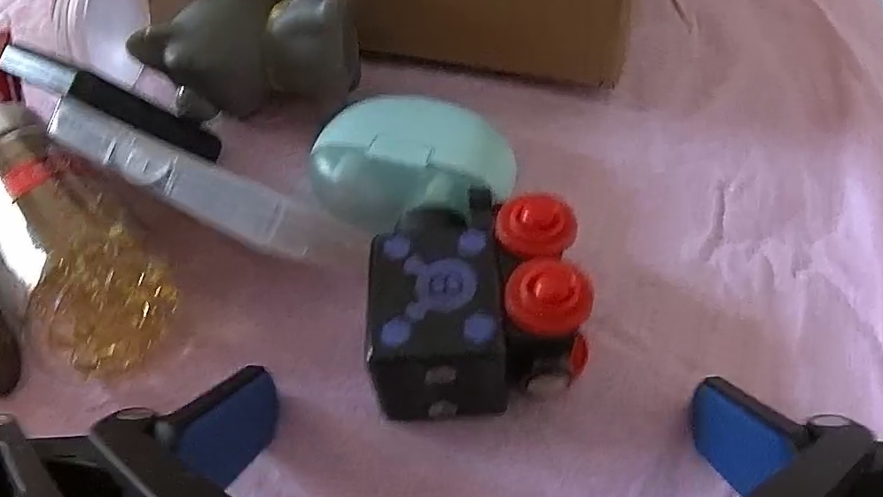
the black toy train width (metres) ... 0.048
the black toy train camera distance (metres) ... 0.137
